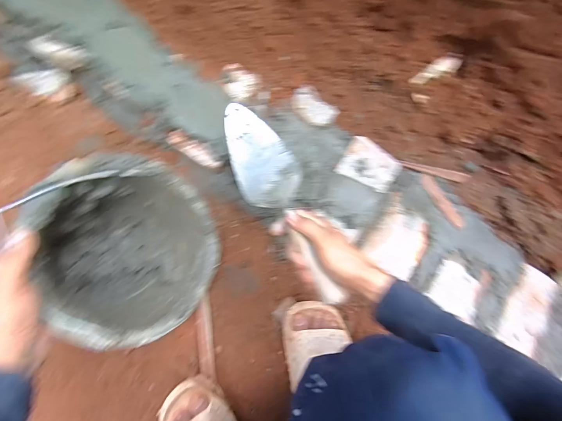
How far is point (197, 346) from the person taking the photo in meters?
0.563

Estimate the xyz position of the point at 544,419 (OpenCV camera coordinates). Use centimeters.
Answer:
(23.3, 18.5, 26.6)

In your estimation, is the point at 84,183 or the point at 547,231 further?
the point at 547,231

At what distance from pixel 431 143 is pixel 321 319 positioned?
16.12 inches

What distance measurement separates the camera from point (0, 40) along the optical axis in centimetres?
59.7

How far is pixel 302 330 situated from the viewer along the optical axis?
557 millimetres

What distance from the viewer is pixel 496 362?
0.313 m

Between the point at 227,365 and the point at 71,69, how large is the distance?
0.644 meters

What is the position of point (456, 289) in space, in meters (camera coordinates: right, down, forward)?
(0.346, 0.157, 0.596)

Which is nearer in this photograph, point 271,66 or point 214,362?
point 214,362

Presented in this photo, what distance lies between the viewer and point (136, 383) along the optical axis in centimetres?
54.8

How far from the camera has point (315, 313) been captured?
1.895ft

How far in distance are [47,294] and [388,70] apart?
24.51 inches

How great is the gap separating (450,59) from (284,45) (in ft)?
1.001

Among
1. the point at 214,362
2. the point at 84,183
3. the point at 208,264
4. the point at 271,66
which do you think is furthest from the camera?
the point at 271,66

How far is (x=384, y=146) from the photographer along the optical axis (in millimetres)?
633

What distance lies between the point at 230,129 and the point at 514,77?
451 millimetres

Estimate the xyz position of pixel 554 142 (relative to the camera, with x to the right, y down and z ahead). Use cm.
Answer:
(43.9, -11.0, 48.4)

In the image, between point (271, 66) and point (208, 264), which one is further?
point (271, 66)

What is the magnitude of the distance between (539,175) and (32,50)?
96.5cm

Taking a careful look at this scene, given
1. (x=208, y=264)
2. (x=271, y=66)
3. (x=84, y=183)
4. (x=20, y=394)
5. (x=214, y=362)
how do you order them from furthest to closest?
(x=271, y=66) > (x=214, y=362) > (x=208, y=264) > (x=84, y=183) > (x=20, y=394)

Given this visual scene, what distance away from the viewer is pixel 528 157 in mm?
518

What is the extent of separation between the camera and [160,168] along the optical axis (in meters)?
0.457
